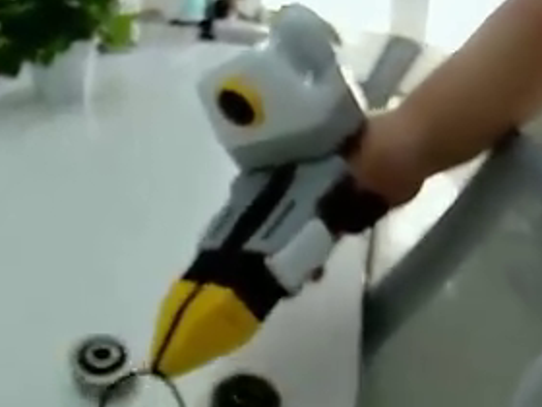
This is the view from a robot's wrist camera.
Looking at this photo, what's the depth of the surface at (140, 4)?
Approximately 452.1 cm.
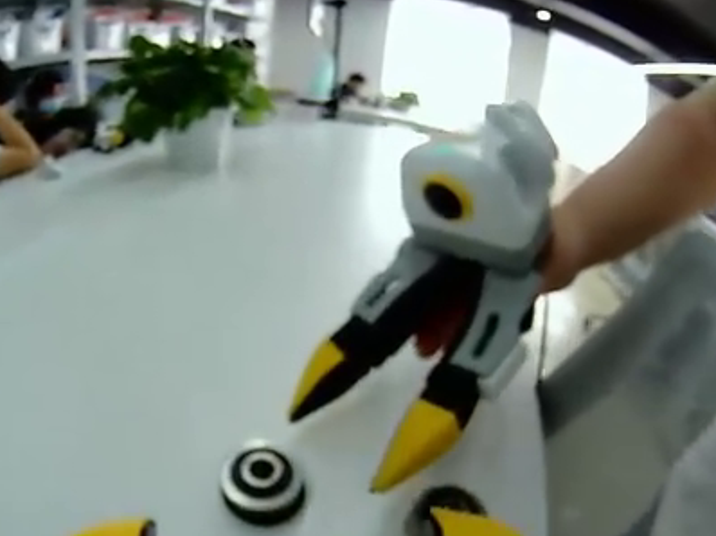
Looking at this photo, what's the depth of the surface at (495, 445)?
Approximately 22.2 cm.
